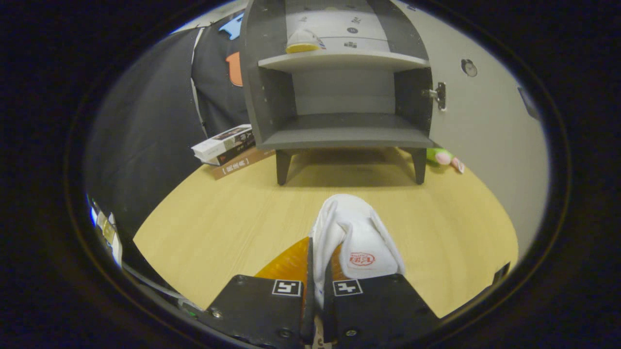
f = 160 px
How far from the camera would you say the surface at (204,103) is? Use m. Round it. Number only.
0.65
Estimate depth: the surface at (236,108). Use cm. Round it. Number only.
69
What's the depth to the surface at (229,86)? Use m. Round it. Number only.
0.61
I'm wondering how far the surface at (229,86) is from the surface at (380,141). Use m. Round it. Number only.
0.85
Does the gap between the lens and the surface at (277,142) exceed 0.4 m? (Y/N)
N
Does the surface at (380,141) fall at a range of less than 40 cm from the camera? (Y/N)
Y
